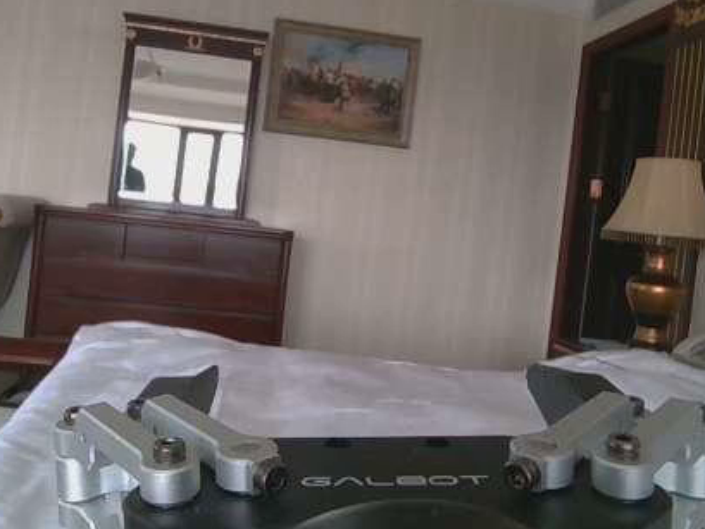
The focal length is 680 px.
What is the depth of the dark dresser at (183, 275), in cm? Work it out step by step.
True span ≈ 113.7 cm
Endpoints: (31, 271), (286, 278)
Span in the image = √((286 − 31)² + (278 − 271)²) = 255 px
Distance = focal length × true span / span in the image = 680 × 113.7 / 255 = 303.2 cm
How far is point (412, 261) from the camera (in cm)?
376.7
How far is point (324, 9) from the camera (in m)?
3.67
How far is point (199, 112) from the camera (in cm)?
353.9
